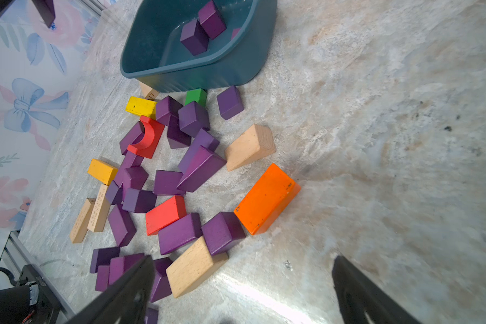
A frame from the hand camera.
Horizontal and vertical move so the jaws point at the tan block @ (252, 146) in centimetres? Answer in a sentence. Answer: Aiming the tool tip at the tan block @ (252, 146) without moving forward requires 0.4 cm to the right and 0.7 cm up.
Horizontal and vertical move so the jaws point at the dark teal plastic tub @ (213, 69) in centimetres? Answer in a sentence. Answer: Aiming the tool tip at the dark teal plastic tub @ (213, 69) without moving forward requires 4.3 cm to the left and 8.3 cm up.
If I wanted my jaws lined up with the purple cube @ (182, 232), how far would I slide sideways in centimetres? Answer in a sentence. Answer: The side-to-side move that centers the gripper on the purple cube @ (182, 232) is 8.8 cm to the left.
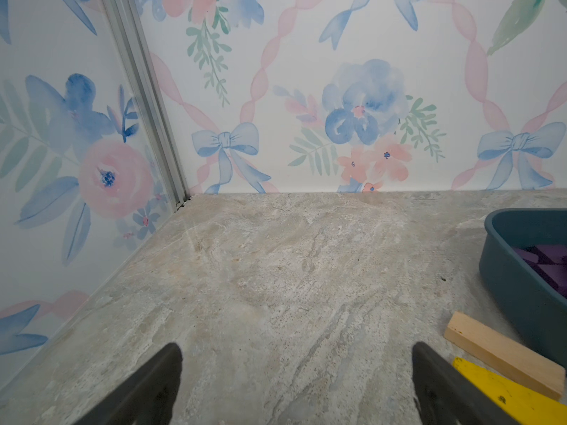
If I wanted my jaws lined up with the dark teal storage bin @ (561, 325), how far would I slide sideways in centimetres? Answer in a sentence. Answer: The side-to-side move that centers the gripper on the dark teal storage bin @ (561, 325) is 19.1 cm to the right.
